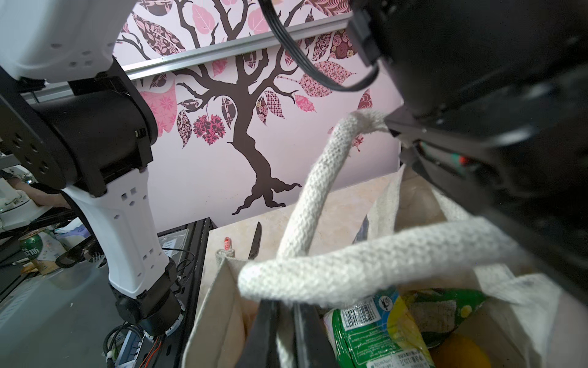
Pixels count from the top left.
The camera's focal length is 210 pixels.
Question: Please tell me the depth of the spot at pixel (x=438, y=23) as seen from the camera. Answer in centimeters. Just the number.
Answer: 5.8

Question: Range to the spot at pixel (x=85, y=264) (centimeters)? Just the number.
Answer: 59.8

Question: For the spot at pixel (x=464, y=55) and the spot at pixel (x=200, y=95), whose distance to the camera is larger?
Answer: spot at pixel (x=200, y=95)

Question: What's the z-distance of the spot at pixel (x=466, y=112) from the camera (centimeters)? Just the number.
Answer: 6.2

